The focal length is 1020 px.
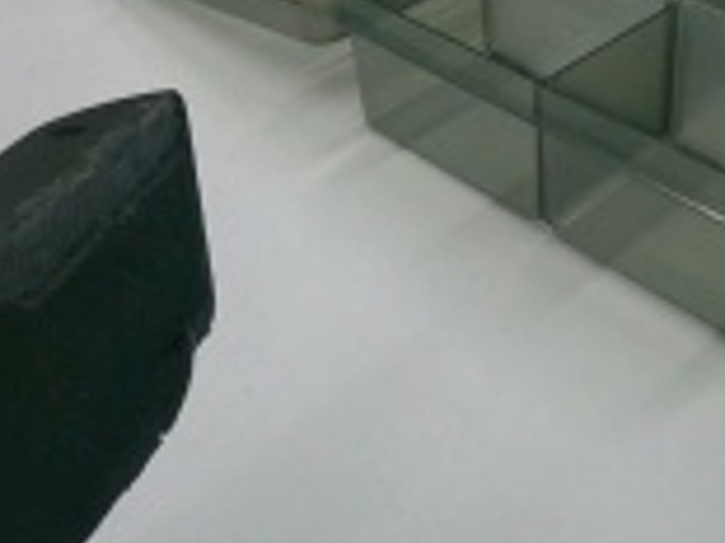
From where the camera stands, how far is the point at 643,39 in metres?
0.22

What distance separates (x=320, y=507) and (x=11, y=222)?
0.401 feet

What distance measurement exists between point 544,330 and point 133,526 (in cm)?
8.4

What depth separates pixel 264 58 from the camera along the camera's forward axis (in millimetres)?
298

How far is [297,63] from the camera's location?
294mm

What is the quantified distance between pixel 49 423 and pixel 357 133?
19.7 cm

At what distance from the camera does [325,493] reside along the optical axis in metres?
0.19

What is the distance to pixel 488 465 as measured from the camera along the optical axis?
7.43 inches

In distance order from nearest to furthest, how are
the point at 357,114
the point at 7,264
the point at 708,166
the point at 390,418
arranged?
1. the point at 7,264
2. the point at 708,166
3. the point at 390,418
4. the point at 357,114

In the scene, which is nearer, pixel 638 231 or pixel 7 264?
pixel 7 264

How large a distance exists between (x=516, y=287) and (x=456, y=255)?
17mm

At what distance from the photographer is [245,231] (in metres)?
0.24

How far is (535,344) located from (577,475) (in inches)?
1.29

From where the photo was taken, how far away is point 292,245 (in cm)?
24.0

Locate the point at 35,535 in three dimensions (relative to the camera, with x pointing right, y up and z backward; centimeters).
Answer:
(-2.1, -1.7, -7.5)

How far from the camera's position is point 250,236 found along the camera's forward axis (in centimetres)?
24.3

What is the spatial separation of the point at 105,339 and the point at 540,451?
0.12m

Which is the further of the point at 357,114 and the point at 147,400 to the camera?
the point at 357,114

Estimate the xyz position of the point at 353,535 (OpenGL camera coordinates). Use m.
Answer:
(0.000, -0.045, -0.183)

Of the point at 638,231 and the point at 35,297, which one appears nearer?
the point at 35,297

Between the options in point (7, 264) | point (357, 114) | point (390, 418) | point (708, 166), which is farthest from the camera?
point (357, 114)

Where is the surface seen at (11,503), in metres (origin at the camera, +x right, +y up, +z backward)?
(-0.022, -0.015, -0.073)

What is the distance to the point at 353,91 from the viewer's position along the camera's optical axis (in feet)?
0.92
